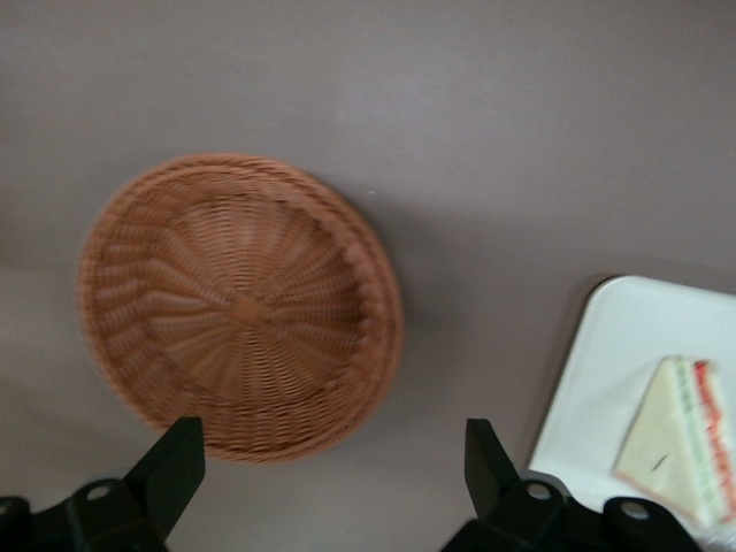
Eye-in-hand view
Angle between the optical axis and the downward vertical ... 16 degrees
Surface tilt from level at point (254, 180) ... 61 degrees
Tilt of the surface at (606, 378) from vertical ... 89 degrees
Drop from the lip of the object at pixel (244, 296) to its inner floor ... 5cm
